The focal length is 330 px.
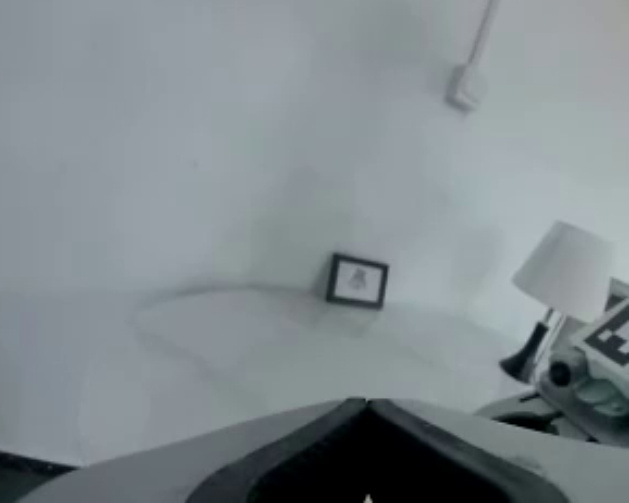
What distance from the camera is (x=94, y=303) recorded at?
647 millimetres

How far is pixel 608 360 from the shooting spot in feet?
0.485

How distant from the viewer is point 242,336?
536 mm

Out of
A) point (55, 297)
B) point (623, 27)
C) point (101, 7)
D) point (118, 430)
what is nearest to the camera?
point (118, 430)

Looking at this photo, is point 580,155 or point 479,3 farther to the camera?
point 580,155

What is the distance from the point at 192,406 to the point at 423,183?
67.2 centimetres

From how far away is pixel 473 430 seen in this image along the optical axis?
0.084 metres

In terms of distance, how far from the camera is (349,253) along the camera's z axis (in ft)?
2.551

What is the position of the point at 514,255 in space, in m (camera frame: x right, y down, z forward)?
(0.644, 0.017, 0.944)

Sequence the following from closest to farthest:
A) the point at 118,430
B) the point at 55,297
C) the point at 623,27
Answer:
1. the point at 118,430
2. the point at 55,297
3. the point at 623,27

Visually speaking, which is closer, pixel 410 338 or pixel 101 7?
pixel 101 7

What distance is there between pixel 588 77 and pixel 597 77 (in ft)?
0.196

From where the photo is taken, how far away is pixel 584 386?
0.163 m

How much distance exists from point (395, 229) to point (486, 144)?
344mm

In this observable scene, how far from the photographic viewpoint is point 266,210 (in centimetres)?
68.9

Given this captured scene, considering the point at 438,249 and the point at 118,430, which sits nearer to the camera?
the point at 118,430

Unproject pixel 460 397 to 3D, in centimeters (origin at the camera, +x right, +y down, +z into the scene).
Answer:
(25.8, 26.8, 53.2)

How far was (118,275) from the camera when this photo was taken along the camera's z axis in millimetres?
644

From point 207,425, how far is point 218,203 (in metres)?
0.431

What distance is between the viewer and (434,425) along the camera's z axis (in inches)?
3.62

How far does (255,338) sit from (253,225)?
251 millimetres

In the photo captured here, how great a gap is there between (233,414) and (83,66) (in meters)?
0.627

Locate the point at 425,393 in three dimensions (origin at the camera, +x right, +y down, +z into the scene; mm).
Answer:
(187, 247, 522)
